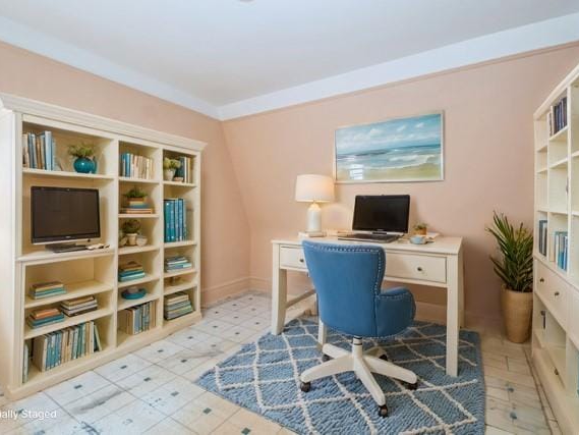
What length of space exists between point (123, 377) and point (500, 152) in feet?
10.2

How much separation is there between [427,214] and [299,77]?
5.59ft

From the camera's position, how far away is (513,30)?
2.01 meters

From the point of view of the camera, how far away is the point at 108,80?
2.48 m

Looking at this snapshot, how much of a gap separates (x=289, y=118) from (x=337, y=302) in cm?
206

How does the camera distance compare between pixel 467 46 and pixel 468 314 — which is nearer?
pixel 467 46

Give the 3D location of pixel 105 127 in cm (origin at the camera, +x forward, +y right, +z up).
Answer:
(209, -129, 63)

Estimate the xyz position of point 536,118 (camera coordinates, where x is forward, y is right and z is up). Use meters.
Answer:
(2.04, 1.69, 0.67)

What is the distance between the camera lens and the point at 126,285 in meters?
2.32

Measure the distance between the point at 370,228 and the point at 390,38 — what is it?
1466 mm

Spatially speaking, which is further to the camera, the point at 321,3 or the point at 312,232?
the point at 312,232

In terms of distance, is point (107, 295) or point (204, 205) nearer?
point (107, 295)

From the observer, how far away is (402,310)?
1.64 m

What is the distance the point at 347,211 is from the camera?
3.06m

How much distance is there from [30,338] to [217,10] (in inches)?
92.6

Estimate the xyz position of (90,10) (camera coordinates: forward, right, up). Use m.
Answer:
(1.84, -1.23, 1.27)

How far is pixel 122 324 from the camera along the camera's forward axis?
2466 mm

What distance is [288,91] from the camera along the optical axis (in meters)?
2.97

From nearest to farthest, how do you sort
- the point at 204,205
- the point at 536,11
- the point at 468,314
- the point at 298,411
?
the point at 298,411, the point at 536,11, the point at 468,314, the point at 204,205

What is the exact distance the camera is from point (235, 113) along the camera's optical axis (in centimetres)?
336

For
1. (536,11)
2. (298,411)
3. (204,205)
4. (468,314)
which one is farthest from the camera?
(204,205)

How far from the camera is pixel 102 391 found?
5.80ft

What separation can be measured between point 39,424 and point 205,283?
1.91 meters
